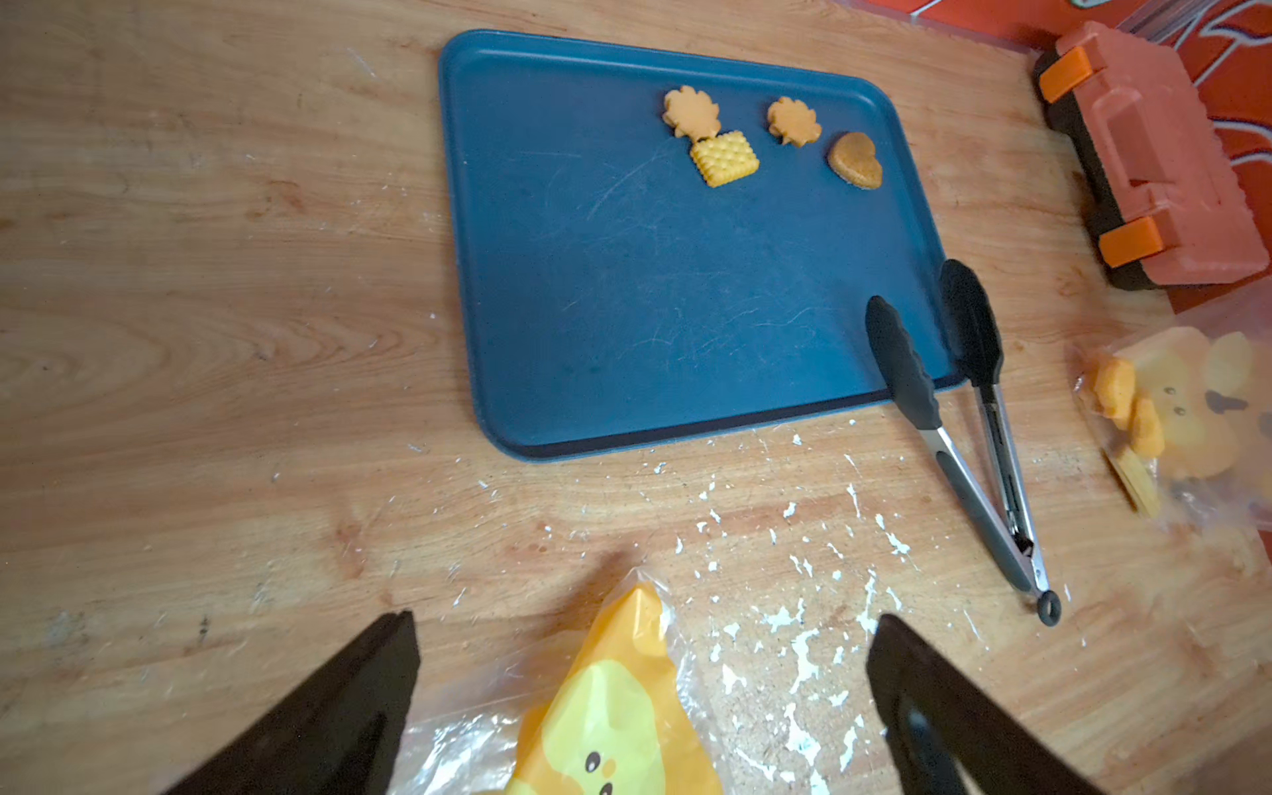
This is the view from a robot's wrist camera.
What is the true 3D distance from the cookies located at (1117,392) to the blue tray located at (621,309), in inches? approx. 17.1 in
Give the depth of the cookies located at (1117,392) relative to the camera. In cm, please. approx. 38.0 cm
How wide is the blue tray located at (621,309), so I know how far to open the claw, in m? approx. 0.272 m
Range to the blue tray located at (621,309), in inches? approx. 11.2 in
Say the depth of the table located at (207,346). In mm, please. approx. 219 mm
